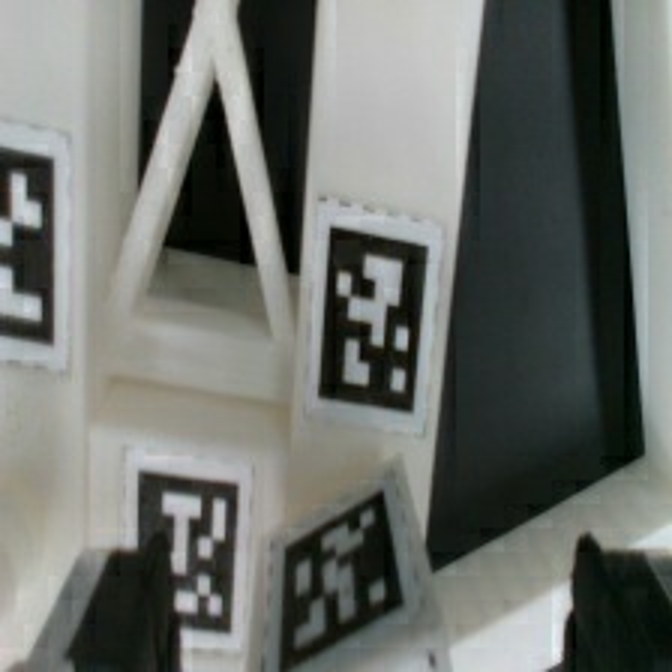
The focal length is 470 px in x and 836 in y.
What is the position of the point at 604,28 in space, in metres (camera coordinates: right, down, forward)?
(0.103, -0.067, 0.186)

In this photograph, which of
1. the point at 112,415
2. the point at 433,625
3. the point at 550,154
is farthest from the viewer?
the point at 550,154

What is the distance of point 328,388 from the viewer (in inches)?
3.68

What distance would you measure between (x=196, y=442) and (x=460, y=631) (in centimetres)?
13.8

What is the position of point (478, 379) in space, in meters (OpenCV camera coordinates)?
(0.059, 0.012, 0.205)

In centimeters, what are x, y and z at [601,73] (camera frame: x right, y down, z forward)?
(10.3, -5.7, 18.9)

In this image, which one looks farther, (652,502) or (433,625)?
(652,502)

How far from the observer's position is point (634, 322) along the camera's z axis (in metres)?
0.21

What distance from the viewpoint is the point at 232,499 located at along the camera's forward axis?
9.5cm

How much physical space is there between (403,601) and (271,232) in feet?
0.16

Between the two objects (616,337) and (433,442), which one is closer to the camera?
(433,442)

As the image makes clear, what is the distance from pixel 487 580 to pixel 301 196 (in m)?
0.12

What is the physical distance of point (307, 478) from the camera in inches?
3.76

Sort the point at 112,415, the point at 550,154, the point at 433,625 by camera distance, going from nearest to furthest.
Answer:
the point at 433,625, the point at 112,415, the point at 550,154

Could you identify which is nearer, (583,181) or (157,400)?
(157,400)

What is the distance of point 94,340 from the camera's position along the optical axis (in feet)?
0.30

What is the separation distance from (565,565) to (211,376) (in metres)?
0.16

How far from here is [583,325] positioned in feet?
0.67

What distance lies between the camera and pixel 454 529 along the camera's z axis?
8.48 inches

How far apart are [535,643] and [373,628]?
0.15 meters

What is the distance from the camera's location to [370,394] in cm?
9.4

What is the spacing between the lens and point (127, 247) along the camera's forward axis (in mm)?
94
